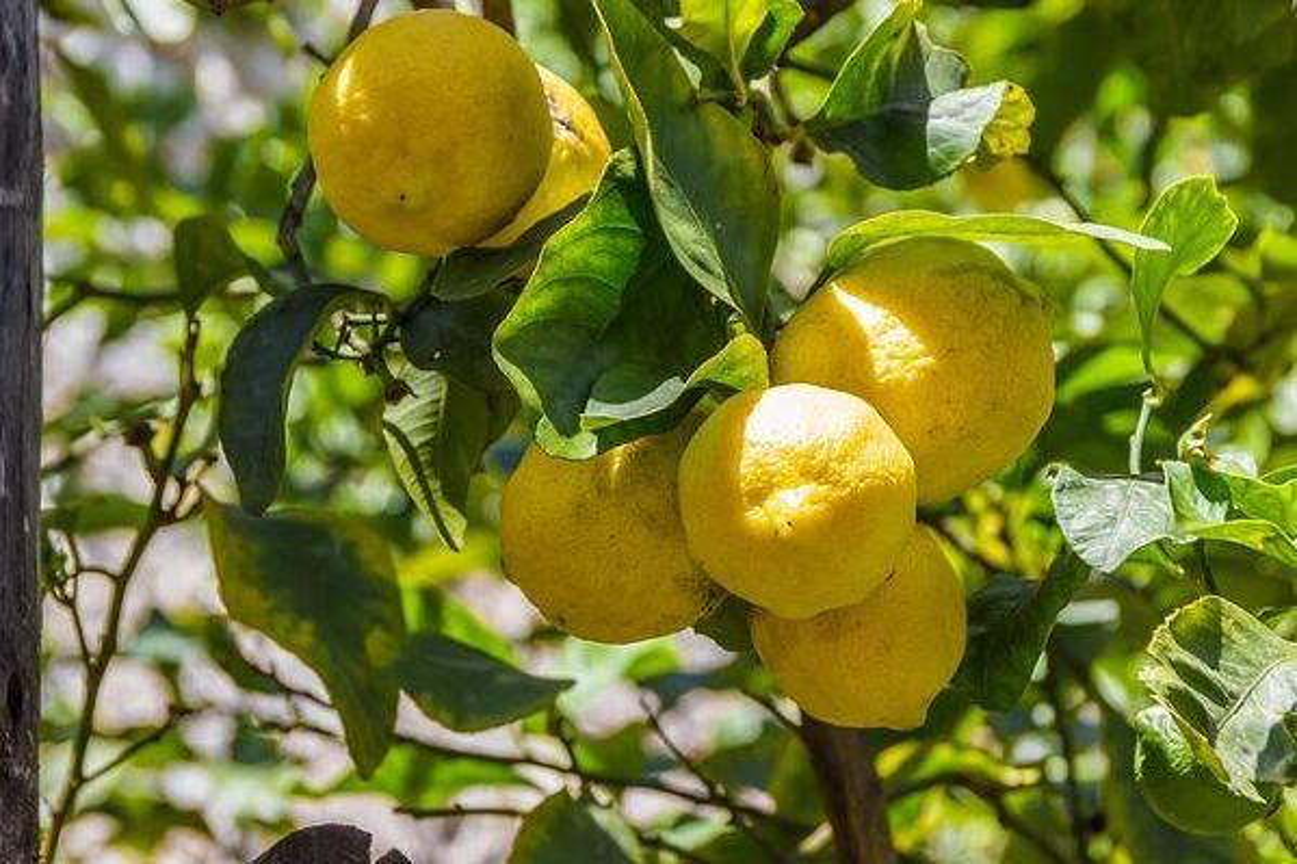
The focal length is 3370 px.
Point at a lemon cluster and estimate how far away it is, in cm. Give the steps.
Position in the image: (808, 486)
Opposite edges: (574, 633), (1046, 330)
Size in the image = sqrt((1046 - 574)^2 + (633 - 330)^2) = 561 px
Real size: about 15.1 cm
Depth = focal length * real size / size in the image = 3370 * 15.1 / 561 = 90.7 cm
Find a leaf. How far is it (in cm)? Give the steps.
Position in the image: (973, 232)
Opposite edges: (830, 245), (1159, 241)
Size in the image = sqrt((1159 - 830)^2 + (245 - 241)^2) = 329 px
Real size: about 8.9 cm
Depth = focal length * real size / size in the image = 3370 * 8.9 / 329 = 91.2 cm
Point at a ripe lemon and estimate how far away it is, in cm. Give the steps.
Position in the image: (932, 356)
Opposite edges: (819, 291), (1044, 421)
Size in the image = sqrt((1044 - 819)^2 + (421 - 291)^2) = 260 px
Real size: about 7.0 cm
Depth = focal length * real size / size in the image = 3370 * 7.0 / 260 = 90.7 cm
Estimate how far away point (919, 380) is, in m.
0.90
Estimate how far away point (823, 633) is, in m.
0.92
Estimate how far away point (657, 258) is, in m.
0.92
